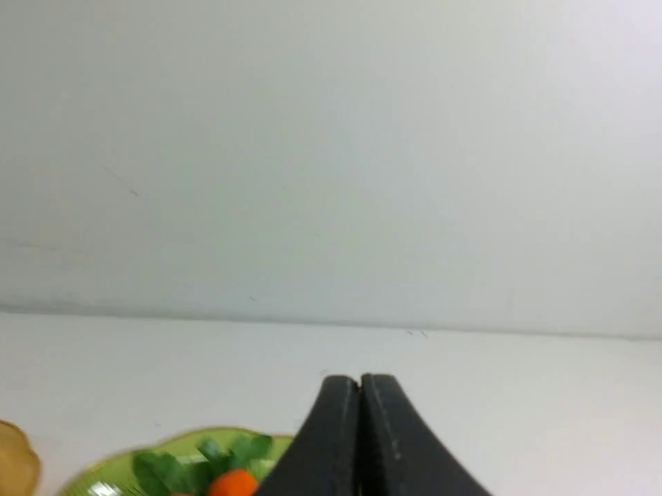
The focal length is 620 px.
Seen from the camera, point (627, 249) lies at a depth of 66.6 cm.
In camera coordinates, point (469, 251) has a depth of 65.5 cm.
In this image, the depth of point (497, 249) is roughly 65.6 cm.
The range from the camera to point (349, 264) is 65.2 cm.
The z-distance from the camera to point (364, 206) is 62.7 cm.
